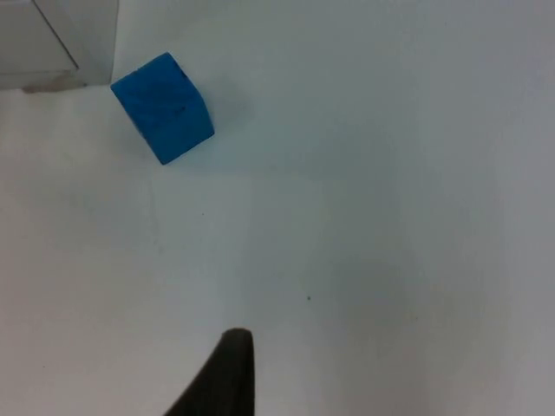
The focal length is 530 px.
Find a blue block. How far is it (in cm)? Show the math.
Pixel: (157, 94)
Endpoints: (140, 69), (192, 146)
Apparent size = √((192 − 140)² + (146 − 69)²) = 93 px
Real size ≈ 6.7 cm
Distance = focal length × real size / apparent size = 530 × 6.7 / 93 = 38.2 cm
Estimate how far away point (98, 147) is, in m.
0.420
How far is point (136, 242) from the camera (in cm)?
39.1
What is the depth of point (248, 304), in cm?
37.1
